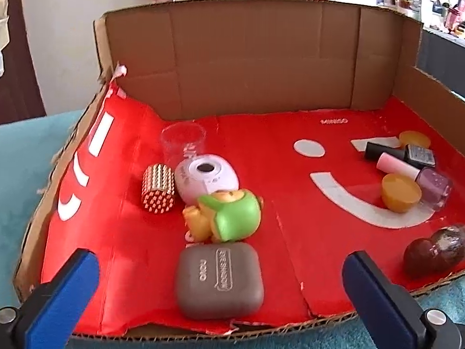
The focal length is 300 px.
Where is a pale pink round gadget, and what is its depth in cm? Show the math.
Location: (204, 174)
Edge pixels: (175, 186), (231, 166)
Apparent size = sqrt((231 - 175)^2 + (186 - 166)^2) = 59 px
Actual size: about 4.6 cm
Depth = focal length * actual size / apparent size = 300 * 4.6 / 59 = 23.4 cm
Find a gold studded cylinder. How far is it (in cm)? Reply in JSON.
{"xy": [158, 189], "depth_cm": 21.2}
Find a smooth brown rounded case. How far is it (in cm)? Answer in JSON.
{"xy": [220, 283], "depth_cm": 15.2}
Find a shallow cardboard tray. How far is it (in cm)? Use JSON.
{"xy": [256, 54], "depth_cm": 30.4}
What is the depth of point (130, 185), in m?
0.23
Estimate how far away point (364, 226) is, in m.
0.20
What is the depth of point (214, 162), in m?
0.23
